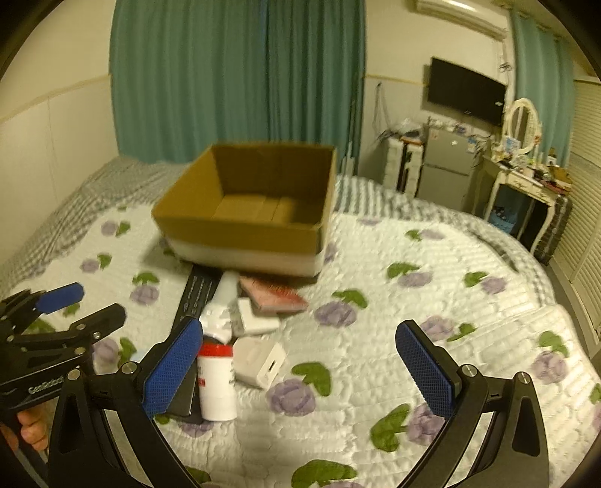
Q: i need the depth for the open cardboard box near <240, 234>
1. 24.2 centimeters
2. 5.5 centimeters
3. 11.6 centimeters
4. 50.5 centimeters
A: 1. 24.2 centimeters
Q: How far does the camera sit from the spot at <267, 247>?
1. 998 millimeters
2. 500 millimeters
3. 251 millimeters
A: 3. 251 millimeters
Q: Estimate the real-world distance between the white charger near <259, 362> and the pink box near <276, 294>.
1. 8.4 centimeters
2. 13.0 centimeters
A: 1. 8.4 centimeters
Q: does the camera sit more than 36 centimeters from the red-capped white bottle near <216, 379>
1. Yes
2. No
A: 2. No
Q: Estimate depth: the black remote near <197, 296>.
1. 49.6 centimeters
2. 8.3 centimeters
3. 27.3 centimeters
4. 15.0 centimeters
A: 3. 27.3 centimeters
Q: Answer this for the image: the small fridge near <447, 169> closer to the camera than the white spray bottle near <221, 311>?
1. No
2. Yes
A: 1. No
